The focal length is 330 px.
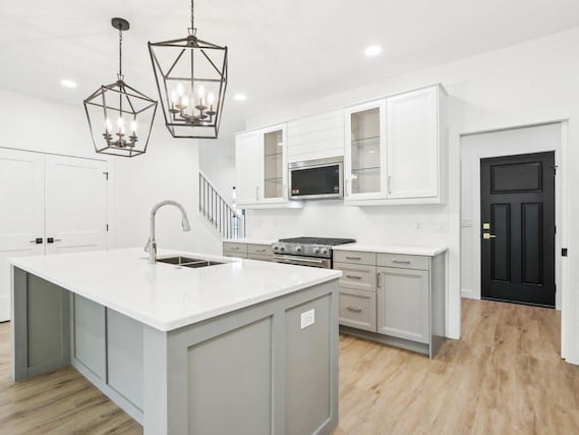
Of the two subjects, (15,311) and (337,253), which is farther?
(337,253)

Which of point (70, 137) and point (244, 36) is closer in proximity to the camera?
point (244, 36)

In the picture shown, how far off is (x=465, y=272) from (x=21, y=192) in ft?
20.1

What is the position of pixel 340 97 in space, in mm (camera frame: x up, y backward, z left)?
(1489, -4119, -627)

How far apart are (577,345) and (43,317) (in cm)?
435

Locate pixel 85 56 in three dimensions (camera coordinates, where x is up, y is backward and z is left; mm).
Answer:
(1535, -3072, 1946)

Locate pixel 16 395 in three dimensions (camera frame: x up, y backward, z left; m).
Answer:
(-1.26, -2.25, 1.92)

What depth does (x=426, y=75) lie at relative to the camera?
351cm

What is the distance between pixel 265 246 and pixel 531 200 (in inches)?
142

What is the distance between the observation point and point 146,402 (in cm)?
113

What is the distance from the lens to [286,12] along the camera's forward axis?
97.0 inches

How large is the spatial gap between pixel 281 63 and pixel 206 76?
86cm

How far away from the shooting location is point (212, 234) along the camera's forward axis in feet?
20.3

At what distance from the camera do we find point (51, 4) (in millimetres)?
2284

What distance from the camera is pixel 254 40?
9.36ft

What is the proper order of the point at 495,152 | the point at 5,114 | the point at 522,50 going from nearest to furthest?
the point at 522,50
the point at 5,114
the point at 495,152

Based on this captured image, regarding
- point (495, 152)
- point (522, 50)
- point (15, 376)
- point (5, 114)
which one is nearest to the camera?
point (15, 376)

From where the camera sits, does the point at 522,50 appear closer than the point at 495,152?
Yes

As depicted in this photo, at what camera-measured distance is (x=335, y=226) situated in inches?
164

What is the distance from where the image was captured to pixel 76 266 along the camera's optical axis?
2.12 m

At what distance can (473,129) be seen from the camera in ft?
10.7

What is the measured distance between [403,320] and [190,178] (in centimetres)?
428

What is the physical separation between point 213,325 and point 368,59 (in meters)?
3.00
